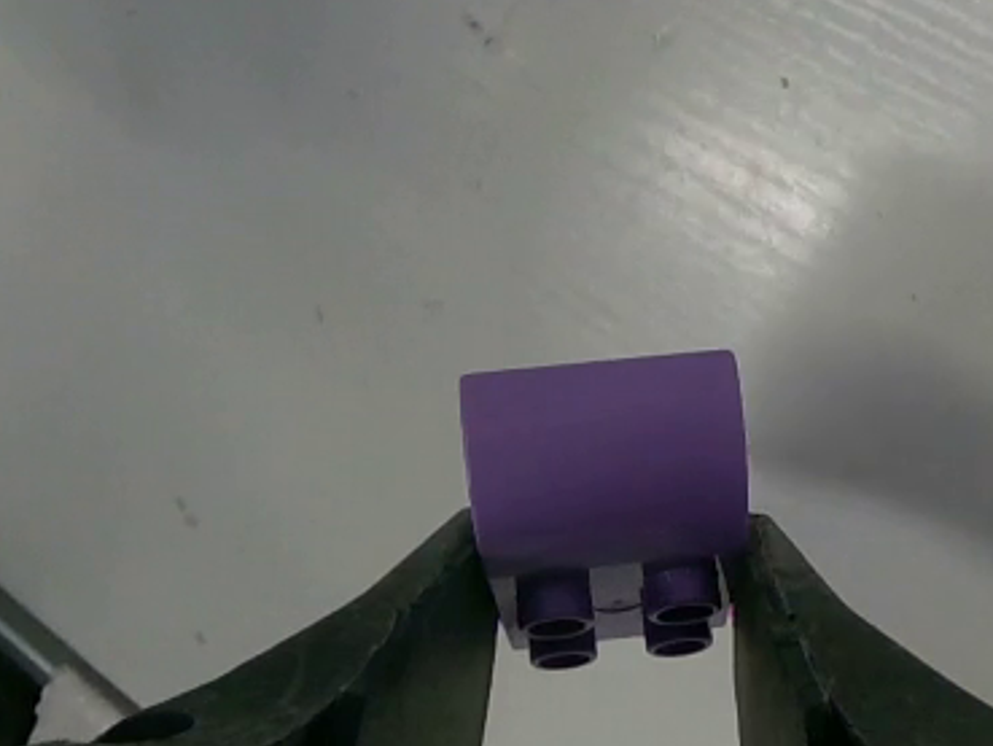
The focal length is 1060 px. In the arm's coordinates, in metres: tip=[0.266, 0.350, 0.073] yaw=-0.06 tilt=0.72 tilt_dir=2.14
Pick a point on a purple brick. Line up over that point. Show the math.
Purple brick: pixel (598, 453)
Where the gripper would land: (616, 537)
Offset right in the image ≈ 0.008 m
Offset up in the image ≈ 0.020 m
Image right, in the arm's axes = (cos(yaw), sin(yaw)) = (cos(-0.06), sin(-0.06)) = (0.998, -0.060)
Image up, in the arm's axes = (-sin(yaw), cos(yaw)) = (0.060, 0.998)
Move = offset right × image right + offset up × image up = 0.008 × (0.998, -0.060) + 0.020 × (0.060, 0.998) = (0.009, 0.019) m
Target = tip + move = (0.266, 0.350) + (0.009, 0.019) = (0.275, 0.369) m
Distance to move = √(0.009² + 0.019²) = 0.021 m
Lined up before moving (within 0.02 m)? 0.021 ≥ 0.02, so no
